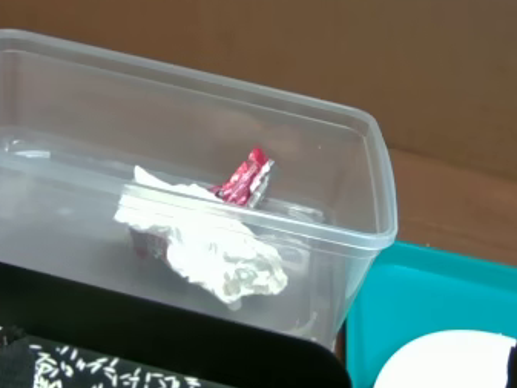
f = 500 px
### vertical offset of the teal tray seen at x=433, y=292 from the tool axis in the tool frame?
The gripper should go 179 mm down.

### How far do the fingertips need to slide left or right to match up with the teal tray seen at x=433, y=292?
Just about 126 mm to the right.

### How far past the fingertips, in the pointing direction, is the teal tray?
Roughly 243 mm.

